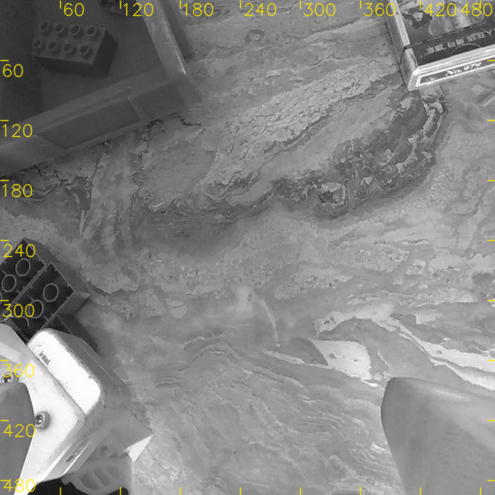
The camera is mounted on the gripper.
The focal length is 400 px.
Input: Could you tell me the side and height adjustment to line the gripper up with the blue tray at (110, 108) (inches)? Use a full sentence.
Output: Lining up the fingers on the blue tray at (110, 108) means moving them 2.4in to the left and 1.7in up.
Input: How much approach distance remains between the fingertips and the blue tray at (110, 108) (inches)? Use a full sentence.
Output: The axial distance from the jaws to the blue tray at (110, 108) is 8.2in.
